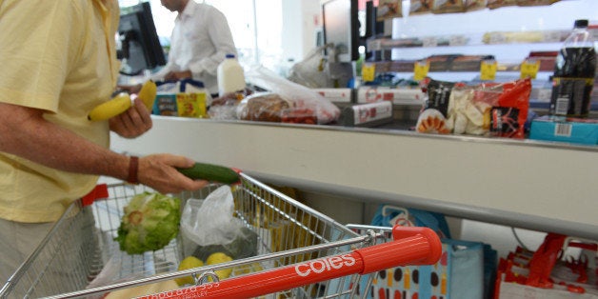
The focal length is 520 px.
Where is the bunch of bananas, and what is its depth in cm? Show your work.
Position in the image: (124, 103)
Edge pixels: (88, 117), (157, 89)
Size in the image = sqrt((157 - 88)^2 + (117 - 89)^2) = 74 px
Real size: about 16.9 cm
Distance from the camera = focal length * real size / size in the image = 520 * 16.9 / 74 = 118.8 cm
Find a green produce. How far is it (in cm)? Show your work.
Position in the image: (149, 223)
Edge pixels: (120, 249), (177, 198)
Size in the image = sqrt((177 - 120)^2 + (249 - 198)^2) = 76 px
Real size: about 18.9 cm
Distance from the camera = focal length * real size / size in the image = 520 * 18.9 / 76 = 129.3 cm
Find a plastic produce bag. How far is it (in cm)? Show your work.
Position in the image: (285, 101)
Edge pixels: (243, 99), (340, 113)
Size in the image = sqrt((340 - 243)^2 + (113 - 99)^2) = 98 px
Real size: about 31.8 cm
Distance from the camera = focal length * real size / size in the image = 520 * 31.8 / 98 = 168.7 cm
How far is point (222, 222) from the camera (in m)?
1.25
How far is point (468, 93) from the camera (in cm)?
135.5
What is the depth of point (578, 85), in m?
1.31
